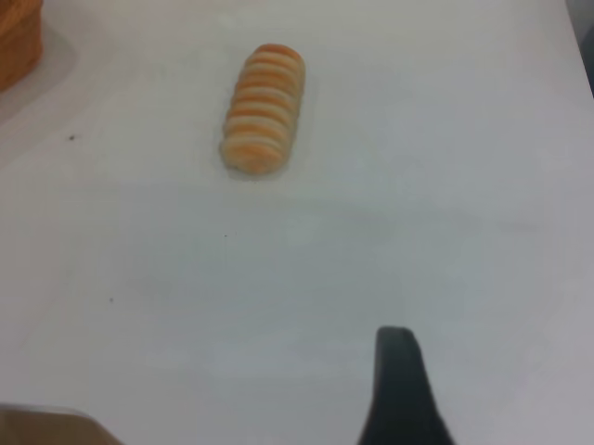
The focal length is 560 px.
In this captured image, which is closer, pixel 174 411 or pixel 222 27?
pixel 174 411

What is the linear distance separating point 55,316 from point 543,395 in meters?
0.371

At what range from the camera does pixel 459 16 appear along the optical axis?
0.639 m

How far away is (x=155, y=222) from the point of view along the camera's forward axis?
0.482 metres

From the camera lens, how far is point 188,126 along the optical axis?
21.12 inches

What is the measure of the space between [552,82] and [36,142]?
0.512 meters

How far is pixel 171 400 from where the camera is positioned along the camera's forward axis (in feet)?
1.339

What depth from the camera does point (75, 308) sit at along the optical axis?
0.441 m

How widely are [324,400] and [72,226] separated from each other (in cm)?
25.2

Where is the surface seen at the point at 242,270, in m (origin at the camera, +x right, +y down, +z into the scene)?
(-0.040, 0.035, 0.462)

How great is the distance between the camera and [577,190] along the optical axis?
0.518m

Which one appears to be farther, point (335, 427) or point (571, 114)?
point (571, 114)

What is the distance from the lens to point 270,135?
0.488m

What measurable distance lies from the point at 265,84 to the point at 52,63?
0.225m

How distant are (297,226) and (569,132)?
28.9 cm

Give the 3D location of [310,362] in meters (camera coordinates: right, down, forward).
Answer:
(0.014, 0.102, 0.425)

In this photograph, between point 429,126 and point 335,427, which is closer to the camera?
point 335,427

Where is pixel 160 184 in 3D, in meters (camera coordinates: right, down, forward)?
(-0.117, -0.039, 0.502)

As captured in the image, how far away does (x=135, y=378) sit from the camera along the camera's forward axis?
0.415 m

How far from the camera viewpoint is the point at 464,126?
0.554 m

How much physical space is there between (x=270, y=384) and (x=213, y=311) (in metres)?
0.072
